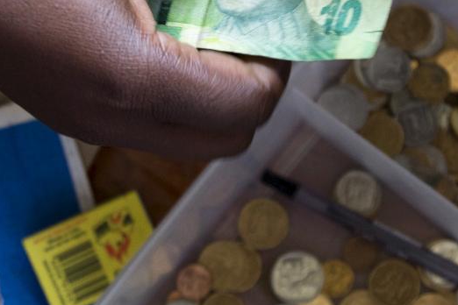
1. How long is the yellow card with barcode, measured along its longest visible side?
0.05 metres
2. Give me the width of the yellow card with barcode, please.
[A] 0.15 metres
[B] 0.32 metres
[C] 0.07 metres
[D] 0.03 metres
[D]
